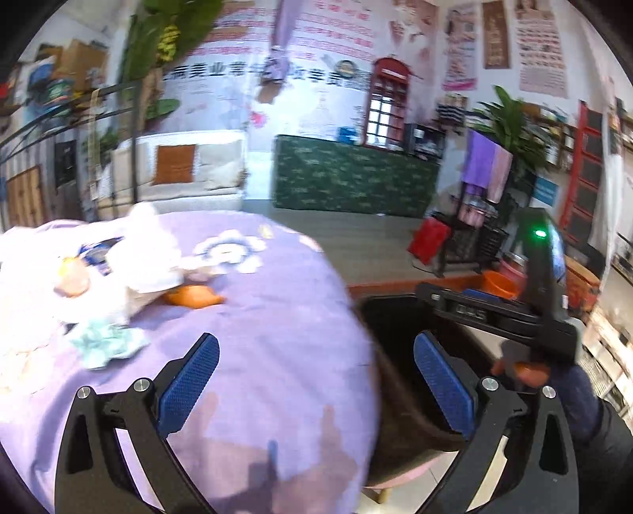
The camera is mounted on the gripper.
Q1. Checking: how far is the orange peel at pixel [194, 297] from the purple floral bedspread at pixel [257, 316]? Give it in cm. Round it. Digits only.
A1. 10

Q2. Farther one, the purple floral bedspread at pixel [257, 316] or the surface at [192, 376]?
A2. purple floral bedspread at pixel [257, 316]

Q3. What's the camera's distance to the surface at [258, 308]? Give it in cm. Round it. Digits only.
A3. 31

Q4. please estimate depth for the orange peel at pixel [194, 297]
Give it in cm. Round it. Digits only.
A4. 30

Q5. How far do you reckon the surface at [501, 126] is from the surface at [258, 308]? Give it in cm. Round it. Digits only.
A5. 242

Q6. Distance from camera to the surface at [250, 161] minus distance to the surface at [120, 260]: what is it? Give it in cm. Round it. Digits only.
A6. 223

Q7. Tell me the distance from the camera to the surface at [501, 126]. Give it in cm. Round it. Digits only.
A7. 142

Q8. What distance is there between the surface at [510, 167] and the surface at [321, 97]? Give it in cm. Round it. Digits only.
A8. 206

